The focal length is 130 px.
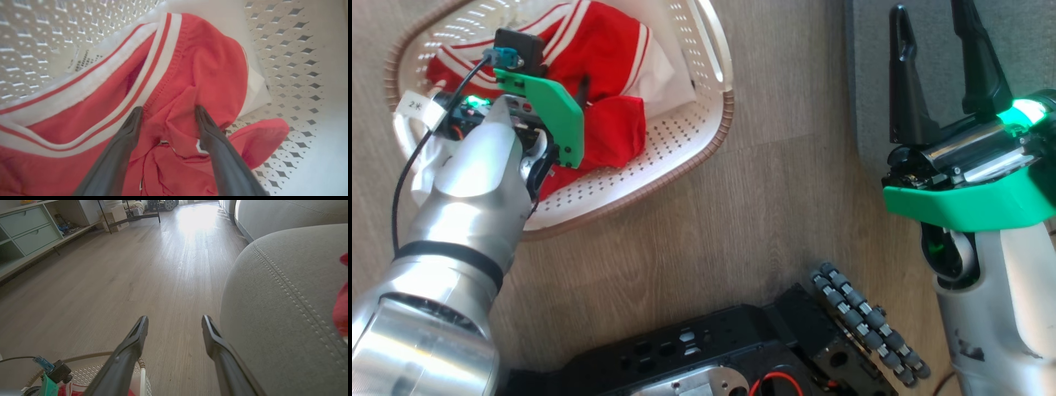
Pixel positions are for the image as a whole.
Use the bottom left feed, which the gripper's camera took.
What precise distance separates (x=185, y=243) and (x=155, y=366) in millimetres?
1056

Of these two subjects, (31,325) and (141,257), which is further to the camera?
(141,257)

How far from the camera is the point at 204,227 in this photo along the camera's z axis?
1.45 m

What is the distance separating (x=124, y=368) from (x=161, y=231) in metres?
1.73

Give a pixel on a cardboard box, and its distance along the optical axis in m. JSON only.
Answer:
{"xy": [114, 216], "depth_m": 1.816}

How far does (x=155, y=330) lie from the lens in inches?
21.38

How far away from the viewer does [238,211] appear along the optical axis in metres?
1.10

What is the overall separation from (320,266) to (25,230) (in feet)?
5.76

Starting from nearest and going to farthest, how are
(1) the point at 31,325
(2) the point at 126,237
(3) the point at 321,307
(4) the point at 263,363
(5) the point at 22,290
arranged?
(3) the point at 321,307, (4) the point at 263,363, (1) the point at 31,325, (5) the point at 22,290, (2) the point at 126,237

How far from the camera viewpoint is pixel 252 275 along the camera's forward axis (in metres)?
0.22

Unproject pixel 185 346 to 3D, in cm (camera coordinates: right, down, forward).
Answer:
(4.0, 16.8, 47.1)

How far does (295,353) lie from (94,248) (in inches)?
71.38

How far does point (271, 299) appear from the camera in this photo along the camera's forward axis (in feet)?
0.55

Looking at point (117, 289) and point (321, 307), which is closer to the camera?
point (321, 307)

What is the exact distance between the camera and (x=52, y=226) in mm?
1266

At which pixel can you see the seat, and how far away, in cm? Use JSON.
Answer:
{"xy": [271, 295], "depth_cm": 16.8}

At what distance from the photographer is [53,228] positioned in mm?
1282

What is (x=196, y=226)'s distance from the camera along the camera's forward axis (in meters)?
1.54

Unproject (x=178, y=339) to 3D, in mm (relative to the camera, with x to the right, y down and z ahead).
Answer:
(20, 149, 497)
